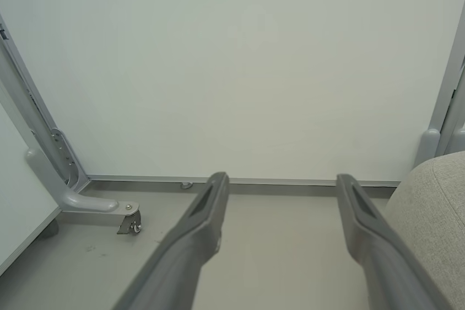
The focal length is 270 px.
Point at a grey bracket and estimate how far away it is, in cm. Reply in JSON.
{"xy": [75, 204], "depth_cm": 69.0}
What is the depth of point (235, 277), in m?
0.606
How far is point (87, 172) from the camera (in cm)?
81.3
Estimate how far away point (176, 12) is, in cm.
53.8
